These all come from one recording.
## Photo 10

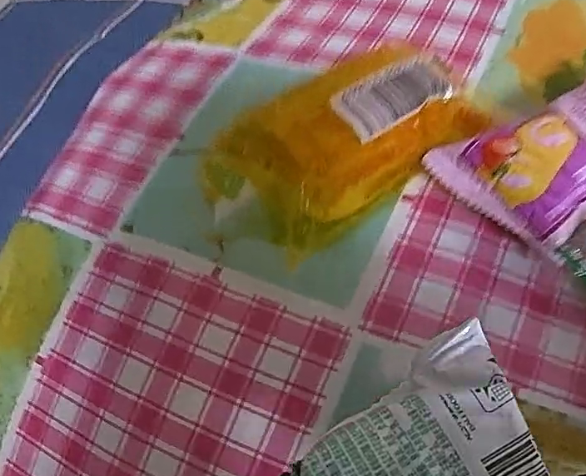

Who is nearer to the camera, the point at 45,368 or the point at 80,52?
the point at 45,368

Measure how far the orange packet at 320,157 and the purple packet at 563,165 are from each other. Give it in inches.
approx. 3.3 inches

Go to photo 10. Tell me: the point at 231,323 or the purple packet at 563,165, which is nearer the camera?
the purple packet at 563,165

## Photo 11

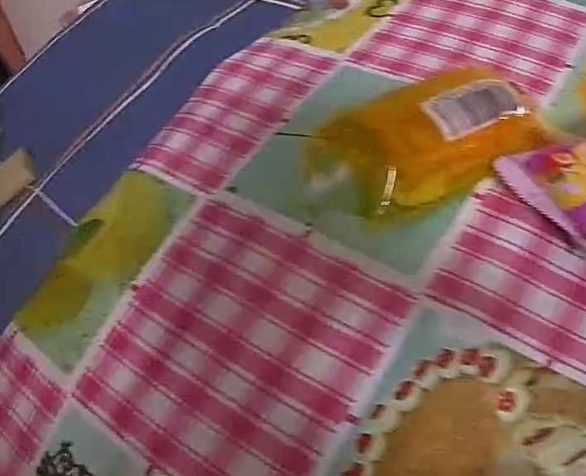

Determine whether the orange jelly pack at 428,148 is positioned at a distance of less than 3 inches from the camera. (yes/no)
no

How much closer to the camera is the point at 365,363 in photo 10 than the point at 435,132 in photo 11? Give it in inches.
1.3 inches

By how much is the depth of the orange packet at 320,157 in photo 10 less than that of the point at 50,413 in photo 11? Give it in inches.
1.8 inches

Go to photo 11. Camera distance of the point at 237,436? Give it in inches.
approx. 7.6 inches

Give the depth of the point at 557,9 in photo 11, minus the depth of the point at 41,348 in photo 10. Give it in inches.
3.5 inches

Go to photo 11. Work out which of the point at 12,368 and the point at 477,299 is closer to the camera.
the point at 477,299

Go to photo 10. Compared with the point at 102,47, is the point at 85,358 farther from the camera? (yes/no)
no

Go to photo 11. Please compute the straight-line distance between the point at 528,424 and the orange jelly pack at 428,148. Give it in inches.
approx. 4.6 inches

